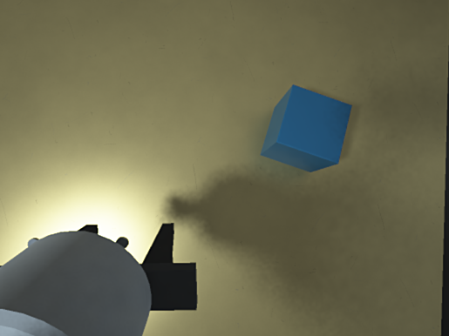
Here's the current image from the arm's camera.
Prompt: camera to the block at (x=307, y=129) distance pls
Give it in cm. Roughly is fine. Number only.
Response: 22

Prompt: Report the depth value at pixel (x=16, y=4). Give it in cm. Roughly is fine. Number only.
Response: 27

Prompt: please estimate depth for pixel (x=262, y=291)
Give it in cm. Roughly is fine. Number only.
Response: 25

Prompt: how far away is pixel (x=296, y=202) from the camera in this shot
Give it in cm. Roughly is fine. Number only.
Response: 27

